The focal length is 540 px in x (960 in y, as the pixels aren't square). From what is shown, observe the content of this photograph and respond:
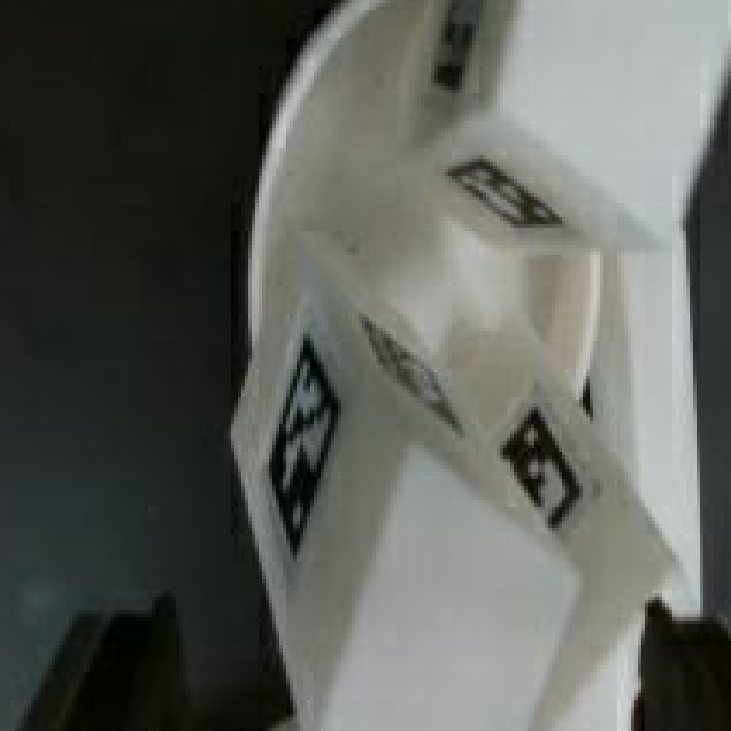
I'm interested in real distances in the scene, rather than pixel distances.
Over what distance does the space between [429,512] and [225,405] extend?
0.114 meters

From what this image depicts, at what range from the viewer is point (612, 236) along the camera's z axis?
0.343 feet

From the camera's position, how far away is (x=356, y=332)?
110mm

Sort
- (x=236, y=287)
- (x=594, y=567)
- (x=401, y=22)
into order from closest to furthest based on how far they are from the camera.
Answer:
(x=594, y=567) → (x=401, y=22) → (x=236, y=287)

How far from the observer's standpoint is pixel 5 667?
0.194m

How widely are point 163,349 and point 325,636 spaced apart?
0.107 metres

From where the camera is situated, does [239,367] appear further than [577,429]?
Yes

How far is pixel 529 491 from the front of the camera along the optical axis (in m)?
0.134

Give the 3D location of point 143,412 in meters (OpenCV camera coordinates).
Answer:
(-0.073, 0.009, 0.182)

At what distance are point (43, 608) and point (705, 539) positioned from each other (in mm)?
255

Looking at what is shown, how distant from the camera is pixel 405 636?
3.53 inches

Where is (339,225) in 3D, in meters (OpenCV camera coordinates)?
(-0.008, -0.025, 0.171)

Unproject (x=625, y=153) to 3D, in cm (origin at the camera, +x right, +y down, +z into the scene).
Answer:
(4.4, -2.0, 9.1)

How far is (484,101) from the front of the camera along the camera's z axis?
3.59 inches

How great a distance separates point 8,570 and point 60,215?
0.073 meters

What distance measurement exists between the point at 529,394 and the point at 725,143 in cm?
10.8

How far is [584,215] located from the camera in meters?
0.104

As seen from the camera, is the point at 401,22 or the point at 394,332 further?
the point at 401,22

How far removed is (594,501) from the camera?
0.123m

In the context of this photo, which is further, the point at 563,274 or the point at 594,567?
the point at 563,274

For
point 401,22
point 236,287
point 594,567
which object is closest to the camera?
point 594,567

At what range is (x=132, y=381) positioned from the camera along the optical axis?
179 mm

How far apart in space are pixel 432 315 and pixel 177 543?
0.100m
